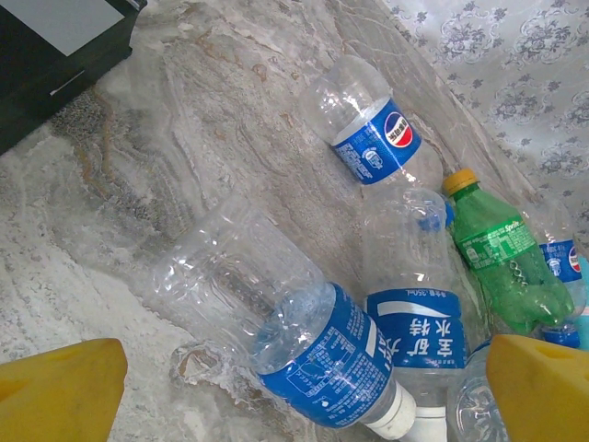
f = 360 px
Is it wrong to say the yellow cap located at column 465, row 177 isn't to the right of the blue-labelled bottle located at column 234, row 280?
Yes
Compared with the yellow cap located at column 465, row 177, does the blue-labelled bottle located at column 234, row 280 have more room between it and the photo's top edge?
Yes
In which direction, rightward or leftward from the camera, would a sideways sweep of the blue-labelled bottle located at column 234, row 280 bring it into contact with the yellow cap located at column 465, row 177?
Rightward
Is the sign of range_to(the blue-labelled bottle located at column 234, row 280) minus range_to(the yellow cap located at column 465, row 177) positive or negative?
Negative
